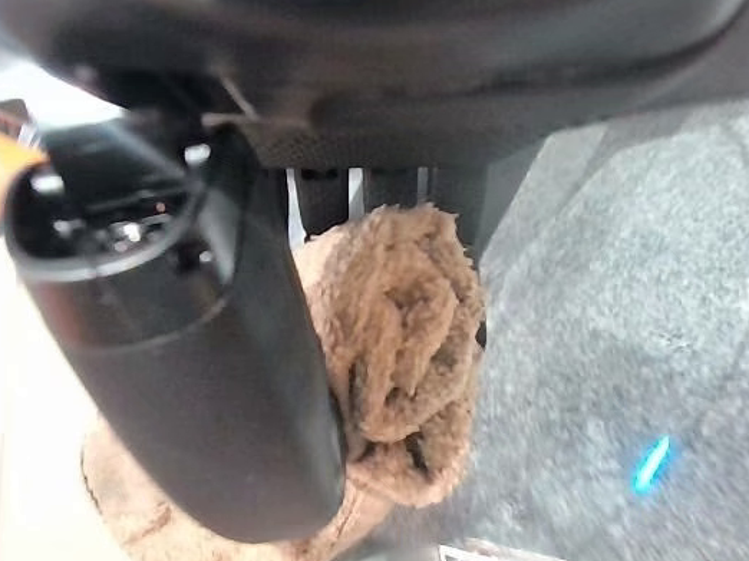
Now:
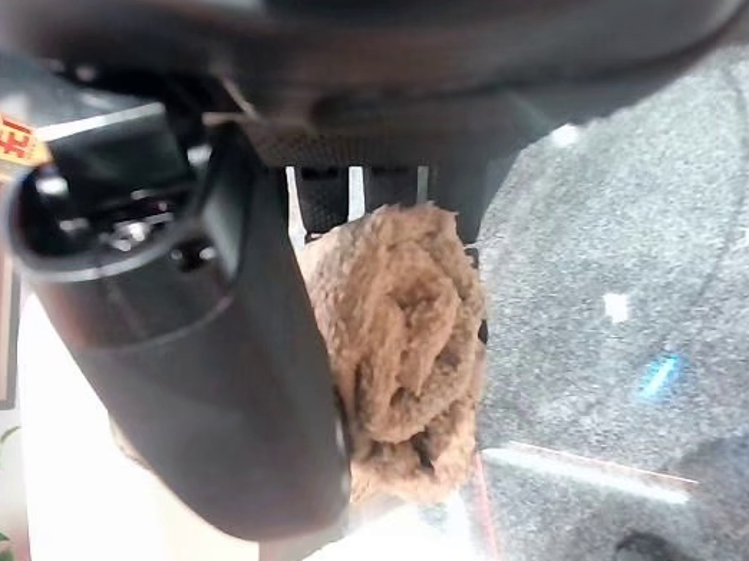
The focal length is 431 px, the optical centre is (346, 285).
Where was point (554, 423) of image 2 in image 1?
[577, 532]
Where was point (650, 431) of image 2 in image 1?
[697, 540]
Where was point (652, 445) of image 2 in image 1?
[700, 560]
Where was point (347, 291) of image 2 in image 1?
moved
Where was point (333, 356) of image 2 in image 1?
moved
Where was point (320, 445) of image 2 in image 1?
moved
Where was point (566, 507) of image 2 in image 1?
out of view
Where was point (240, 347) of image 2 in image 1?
on the gripper
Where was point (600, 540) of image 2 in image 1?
out of view
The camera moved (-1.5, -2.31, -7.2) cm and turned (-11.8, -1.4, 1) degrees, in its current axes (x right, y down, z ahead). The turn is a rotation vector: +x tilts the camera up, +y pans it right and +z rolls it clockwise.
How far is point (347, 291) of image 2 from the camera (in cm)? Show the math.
Match in image 1: it moved, so can't triangulate
Depth ≈ 8.9 cm
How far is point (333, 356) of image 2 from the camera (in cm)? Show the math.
Match in image 1: it moved, so can't triangulate
Depth ≈ 9.0 cm
